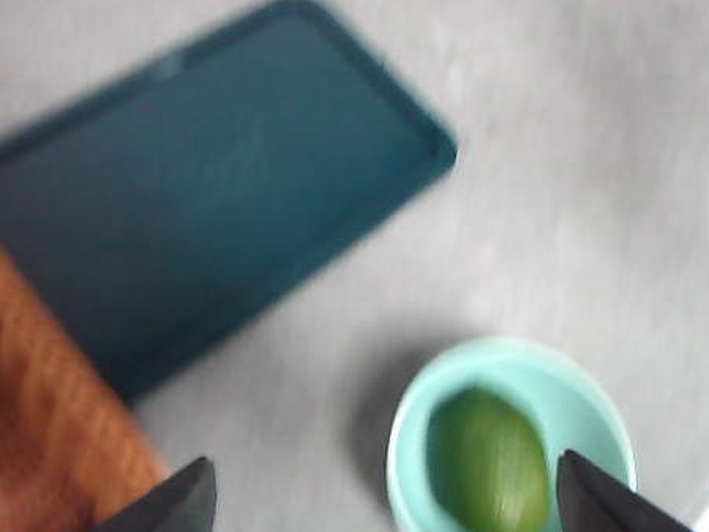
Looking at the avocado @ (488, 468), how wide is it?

About 0.078 meters, judging by the image.

